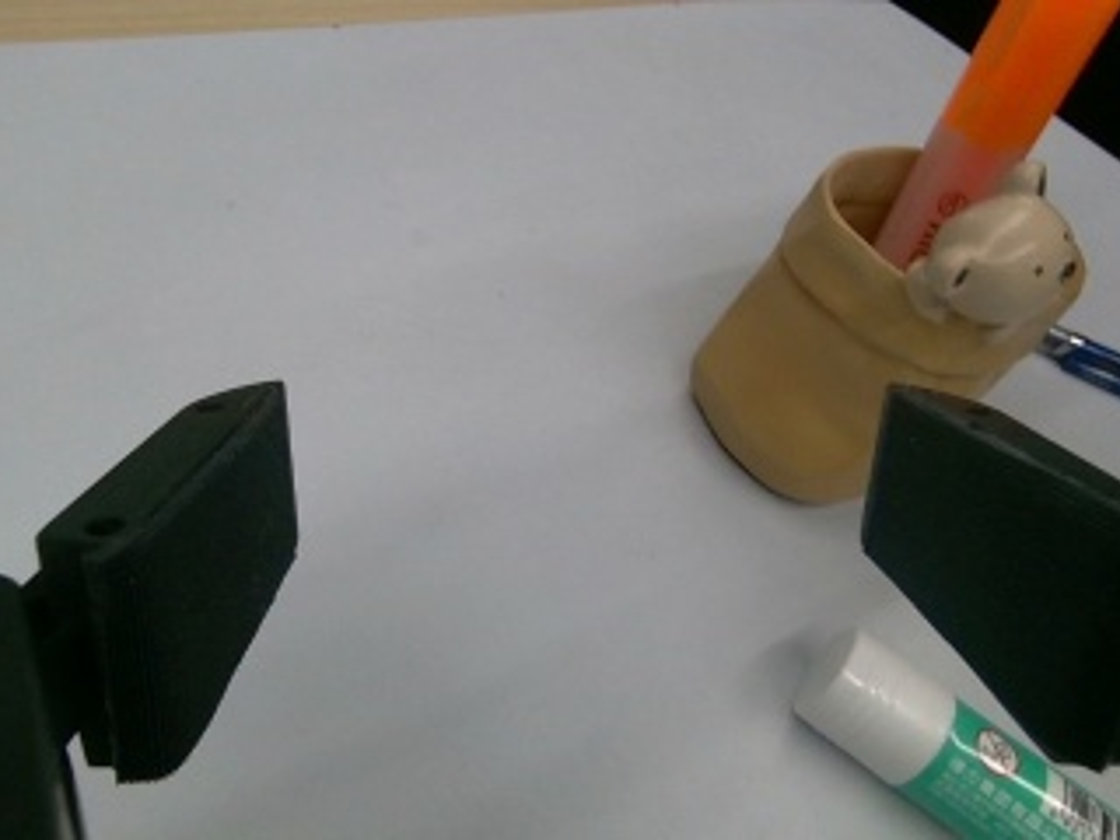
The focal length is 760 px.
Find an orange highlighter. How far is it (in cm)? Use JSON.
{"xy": [1041, 40], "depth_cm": 17.9}
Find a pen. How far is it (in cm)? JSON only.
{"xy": [1097, 362], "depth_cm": 29.2}
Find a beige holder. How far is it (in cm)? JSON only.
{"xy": [824, 334], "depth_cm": 19.1}
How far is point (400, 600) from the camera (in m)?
0.181
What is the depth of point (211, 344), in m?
0.215
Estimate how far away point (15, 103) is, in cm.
26.0
